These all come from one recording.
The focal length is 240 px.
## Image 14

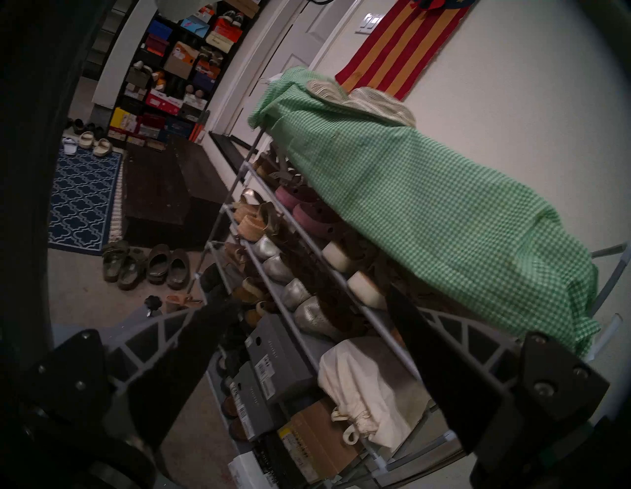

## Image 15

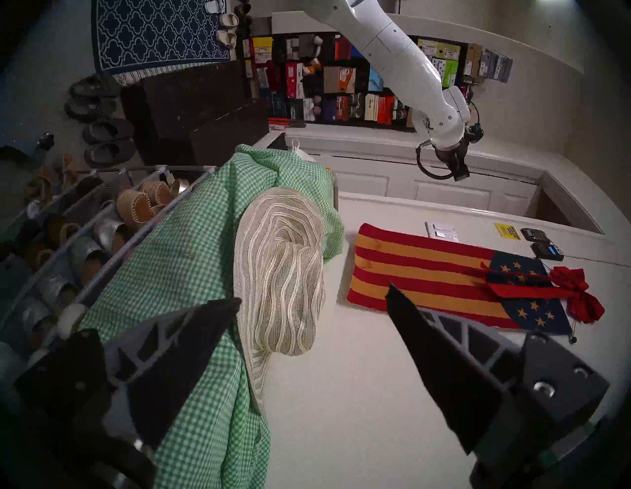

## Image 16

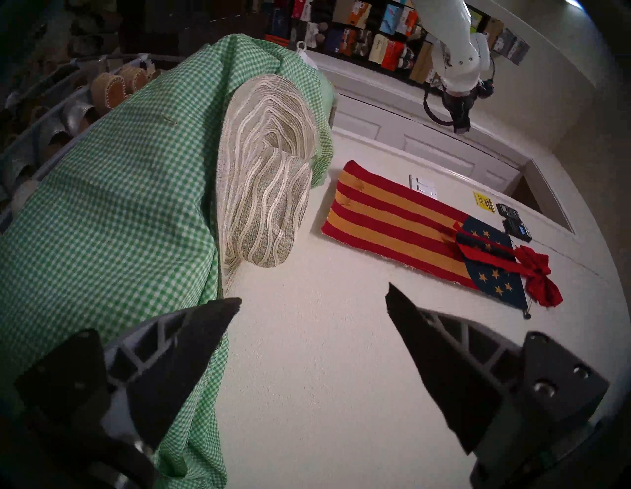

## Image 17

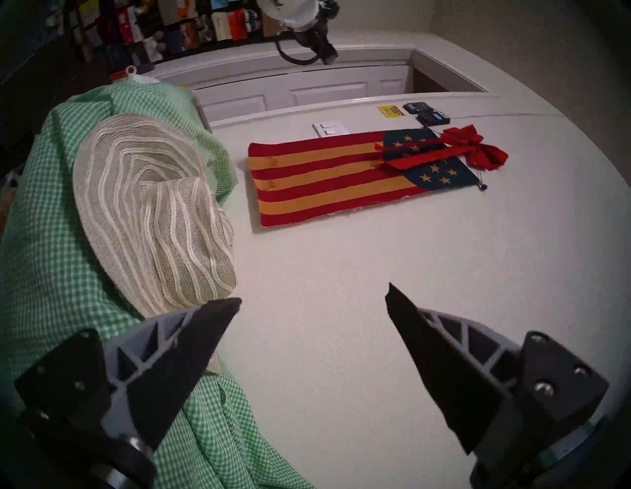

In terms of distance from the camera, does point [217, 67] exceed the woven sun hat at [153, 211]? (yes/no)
yes

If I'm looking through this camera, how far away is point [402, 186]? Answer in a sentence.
The camera sees point [402, 186] at a depth of 71.6 centimetres.

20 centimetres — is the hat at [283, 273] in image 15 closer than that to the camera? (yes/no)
no

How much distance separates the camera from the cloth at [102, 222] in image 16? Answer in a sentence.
The z-distance from the camera to the cloth at [102, 222] in image 16 is 18.4 centimetres.

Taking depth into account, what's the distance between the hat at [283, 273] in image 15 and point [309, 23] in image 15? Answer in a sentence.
The hat at [283, 273] in image 15 and point [309, 23] in image 15 sit about 214.0 centimetres from each other.

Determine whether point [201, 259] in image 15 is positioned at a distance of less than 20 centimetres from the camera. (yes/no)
no

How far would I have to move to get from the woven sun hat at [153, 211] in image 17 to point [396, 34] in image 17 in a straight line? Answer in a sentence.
In the real scene, the woven sun hat at [153, 211] in image 17 and point [396, 34] in image 17 are separated by 260.6 centimetres, point to point.

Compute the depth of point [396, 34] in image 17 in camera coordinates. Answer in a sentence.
Seen from the camera, point [396, 34] in image 17 lies at a depth of 187.4 centimetres.

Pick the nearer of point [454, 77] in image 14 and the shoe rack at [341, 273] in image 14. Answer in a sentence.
When point [454, 77] in image 14 and the shoe rack at [341, 273] in image 14 are compared by distance to the camera, the closer is the shoe rack at [341, 273] in image 14.

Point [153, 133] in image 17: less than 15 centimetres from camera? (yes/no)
no

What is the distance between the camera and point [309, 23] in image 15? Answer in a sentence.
Relative to the camera, point [309, 23] in image 15 sits at a depth of 162.7 centimetres.

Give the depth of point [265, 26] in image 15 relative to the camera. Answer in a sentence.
Point [265, 26] in image 15 is at a depth of 178.7 centimetres.

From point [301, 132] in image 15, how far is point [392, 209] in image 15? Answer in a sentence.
Point [301, 132] in image 15 and point [392, 209] in image 15 are 116.9 centimetres apart.

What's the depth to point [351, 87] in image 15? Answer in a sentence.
The estimated depth of point [351, 87] in image 15 from the camera is 178.0 centimetres.

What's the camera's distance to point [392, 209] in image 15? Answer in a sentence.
Along the camera's viewing axis, point [392, 209] in image 15 is 102.4 centimetres out.

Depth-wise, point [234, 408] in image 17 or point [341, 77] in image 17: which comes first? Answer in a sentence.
Looking at point [234, 408] in image 17 and point [341, 77] in image 17, the camera sits closer to point [234, 408] in image 17.

